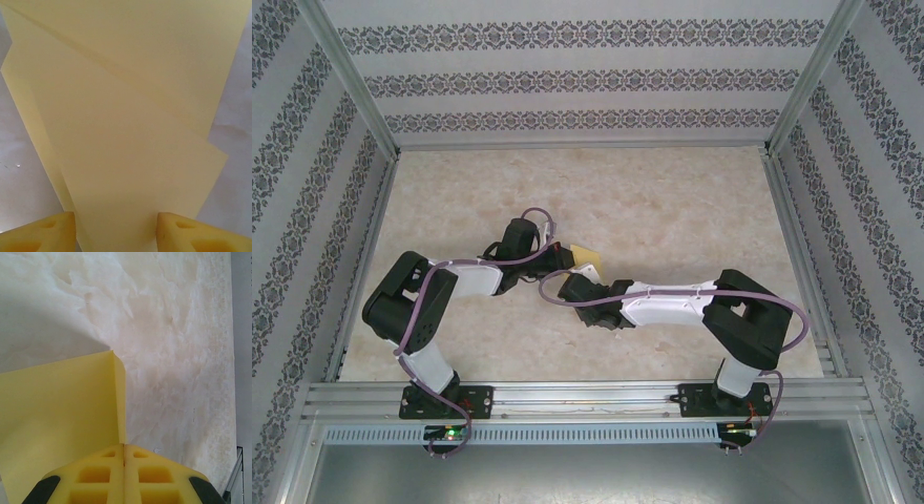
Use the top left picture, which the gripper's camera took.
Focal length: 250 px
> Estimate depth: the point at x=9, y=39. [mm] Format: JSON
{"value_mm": 106}
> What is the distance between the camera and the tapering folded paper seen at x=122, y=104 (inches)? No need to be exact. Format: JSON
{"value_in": 4}
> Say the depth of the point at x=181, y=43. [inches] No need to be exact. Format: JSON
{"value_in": 5}
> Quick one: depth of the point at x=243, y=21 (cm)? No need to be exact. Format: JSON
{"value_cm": 13}
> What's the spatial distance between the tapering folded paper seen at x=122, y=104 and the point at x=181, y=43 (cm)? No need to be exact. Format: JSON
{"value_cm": 4}
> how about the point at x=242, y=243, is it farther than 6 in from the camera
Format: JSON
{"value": false}
